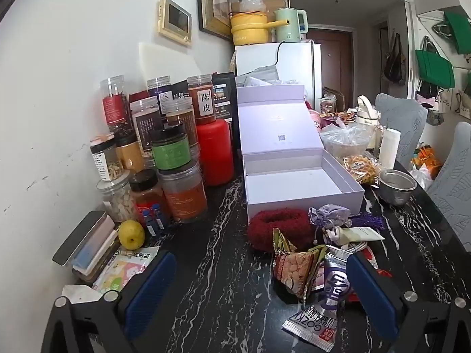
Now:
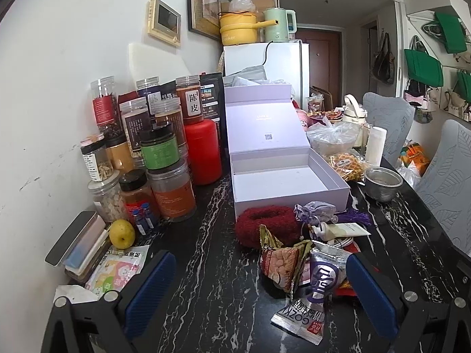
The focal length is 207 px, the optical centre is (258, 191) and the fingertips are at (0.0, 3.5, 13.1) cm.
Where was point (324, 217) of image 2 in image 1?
[338, 220]
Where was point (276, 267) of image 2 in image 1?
[289, 272]
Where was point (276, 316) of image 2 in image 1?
[288, 322]
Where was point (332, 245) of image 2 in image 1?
[346, 249]
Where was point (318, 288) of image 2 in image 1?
[332, 295]
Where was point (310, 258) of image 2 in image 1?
[324, 263]
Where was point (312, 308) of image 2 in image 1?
[325, 315]
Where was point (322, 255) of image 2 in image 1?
[336, 261]
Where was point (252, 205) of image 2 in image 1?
[265, 208]
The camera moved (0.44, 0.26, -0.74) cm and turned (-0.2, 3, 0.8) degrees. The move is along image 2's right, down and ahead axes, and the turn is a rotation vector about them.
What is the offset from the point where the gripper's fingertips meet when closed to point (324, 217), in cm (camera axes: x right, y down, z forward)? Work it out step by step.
Match in image 1: (338, 220)
Lens distortion: small
Corrected for the turn = (338, 220) rotated by (0.2, -3, -0.8) degrees = (326, 218)
Parallax in x = 326 - 324 = 2 px, too small to triangulate
Depth: about 32.6 cm
Right of the camera: about 10.8 cm
Down from the camera: about 4.1 cm
Offset = (right, down, depth) - fingertips = (10.8, 4.1, 32.6) - (0.0, 3.5, 13.1) = (10.8, 0.6, 19.5) cm
Between the fingers? no
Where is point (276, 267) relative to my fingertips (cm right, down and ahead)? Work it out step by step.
Match in image 1: (289, 272)
Lens distortion: small
Corrected for the turn = (289, 272) rotated by (0.2, -3, -0.8) degrees = (279, 270)
Parallax in x = 279 - 276 = 3 px, too small to triangulate
Depth: about 24.6 cm
Right of the camera: about 2.2 cm
Down from the camera: about 9.4 cm
Offset = (right, down, depth) - fingertips = (2.2, 9.4, 24.6) - (0.0, 3.5, 13.1) = (2.2, 5.9, 11.5) cm
Between the fingers? no
